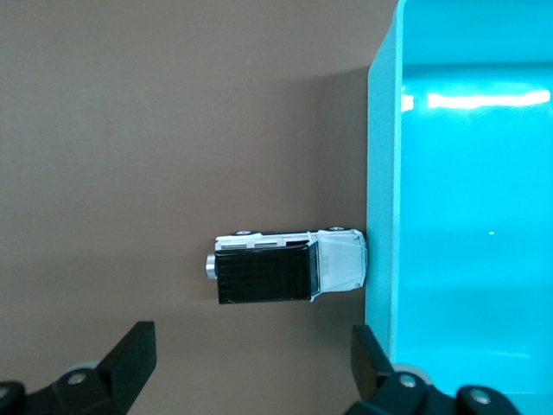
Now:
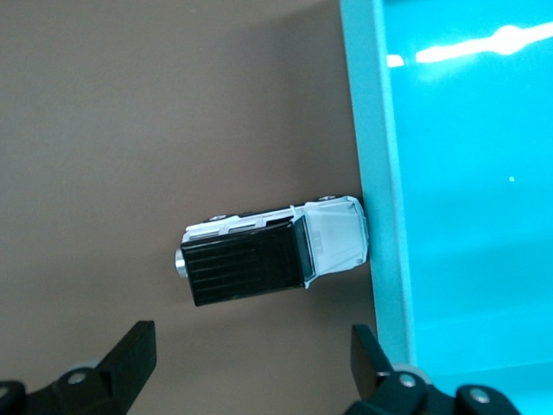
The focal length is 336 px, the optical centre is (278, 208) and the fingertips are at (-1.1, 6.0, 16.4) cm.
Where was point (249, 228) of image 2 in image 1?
[272, 246]
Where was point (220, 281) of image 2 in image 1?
[243, 286]
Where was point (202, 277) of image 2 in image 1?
[228, 280]
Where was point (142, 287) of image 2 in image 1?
[169, 283]
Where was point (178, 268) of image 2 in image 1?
[207, 270]
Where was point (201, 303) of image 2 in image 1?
[224, 302]
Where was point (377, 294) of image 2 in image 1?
[368, 314]
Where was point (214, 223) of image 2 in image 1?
[241, 237]
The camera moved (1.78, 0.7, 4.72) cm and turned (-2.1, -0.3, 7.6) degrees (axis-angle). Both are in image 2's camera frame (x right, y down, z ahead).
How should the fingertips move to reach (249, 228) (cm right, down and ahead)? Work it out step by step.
Same point in image 1: (272, 246)
Lens distortion: small
Without the rotation = (272, 246) rotated by (2.1, 0.3, -7.6) degrees = (278, 234)
Disparity in x = 278 - 249 = 29 px
Pixels from centre = 278 - 278 = 0 px
Depth = (focal length * move right - pixels from centre * move ahead) / disparity = (336 * 1.78 - 0 * 4.72) / 29 = (598.08 - 0) / 29 = 598.08 / 29 = 20.6 cm
Right of the camera = (x - centre x) * depth / focal length = (249 - 278) * 20.6 / 336 = -1.8 cm
Down from the camera = (y - centre y) * depth / focal length = (228 - 208) * 20.6 / 336 = 1.2 cm
Offset = (right, down, depth) - fingertips = (-1.8, 1.2, 20.6) - (-1.1, 6.0, 16.4) = (-0.7, -4.8, 4.2) cm
Between the fingers? no
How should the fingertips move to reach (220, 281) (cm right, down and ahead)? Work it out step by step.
Same point in image 1: (243, 286)
Lens distortion: small
Without the rotation = (243, 286) rotated by (2.1, 0.3, -7.6) degrees = (255, 277)
Disparity in x = 255 - 220 = 35 px
Pixels from centre = 255 - 278 = -23 px
Depth = (focal length * move right - pixels from centre * move ahead) / disparity = (336 * 1.78 - (-23) * 4.72) / 35 = (598.08 - (-108.56)) / 35 = 706.64 / 35 = 20.2 cm
Right of the camera = (x - centre x) * depth / focal length = (220 - 278) * 20.2 / 336 = -3.5 cm
Down from the camera = (y - centre y) * depth / focal length = (281 - 208) * 20.2 / 336 = 4.4 cm
Offset = (right, down, depth) - fingertips = (-3.5, 4.4, 20.2) - (-1.1, 6.0, 16.4) = (-2.4, -1.6, 3.8) cm
Between the fingers? no
